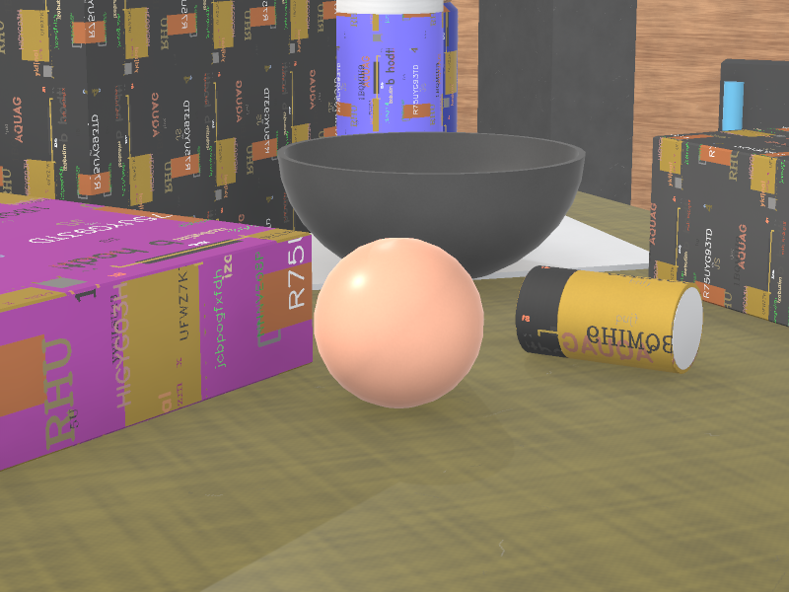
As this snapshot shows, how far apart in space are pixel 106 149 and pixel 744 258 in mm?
270

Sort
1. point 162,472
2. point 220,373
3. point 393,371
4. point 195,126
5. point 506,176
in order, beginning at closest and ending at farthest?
point 162,472 → point 393,371 → point 220,373 → point 506,176 → point 195,126

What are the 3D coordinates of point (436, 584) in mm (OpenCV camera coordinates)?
(10, 72, 437)

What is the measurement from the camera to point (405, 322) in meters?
0.56

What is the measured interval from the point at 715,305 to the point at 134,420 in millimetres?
281

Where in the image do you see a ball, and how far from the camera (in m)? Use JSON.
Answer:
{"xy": [398, 323], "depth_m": 0.559}

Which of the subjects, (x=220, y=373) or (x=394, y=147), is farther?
(x=394, y=147)

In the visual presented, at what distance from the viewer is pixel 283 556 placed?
0.46 m

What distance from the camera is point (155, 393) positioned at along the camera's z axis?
22.65 inches

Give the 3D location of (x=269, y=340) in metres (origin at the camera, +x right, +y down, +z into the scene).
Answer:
(-0.044, 0.016, 0.623)

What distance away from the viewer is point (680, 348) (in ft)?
2.05

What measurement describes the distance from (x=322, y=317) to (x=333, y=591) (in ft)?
0.51

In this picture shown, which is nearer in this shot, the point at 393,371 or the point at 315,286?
the point at 393,371

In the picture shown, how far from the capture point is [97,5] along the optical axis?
727mm

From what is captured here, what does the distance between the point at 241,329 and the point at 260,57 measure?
256mm

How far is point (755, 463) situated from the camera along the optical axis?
1.746 feet

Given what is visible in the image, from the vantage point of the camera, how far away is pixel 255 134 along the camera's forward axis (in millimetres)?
836

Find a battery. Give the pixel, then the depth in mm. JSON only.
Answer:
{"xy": [610, 318], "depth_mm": 628}

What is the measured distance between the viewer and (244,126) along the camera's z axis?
0.83 metres
